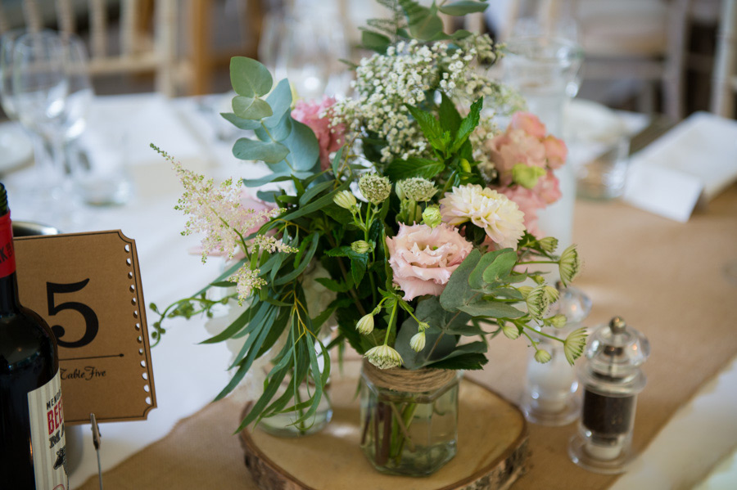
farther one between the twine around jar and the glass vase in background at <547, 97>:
The glass vase in background
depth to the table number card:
83.9 cm
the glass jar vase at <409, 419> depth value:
83.2 cm
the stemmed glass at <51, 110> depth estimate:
121.0 cm
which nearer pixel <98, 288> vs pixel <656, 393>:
Pixel <98, 288>
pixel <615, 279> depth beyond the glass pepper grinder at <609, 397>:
30.6 cm
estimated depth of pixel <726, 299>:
115.1 cm
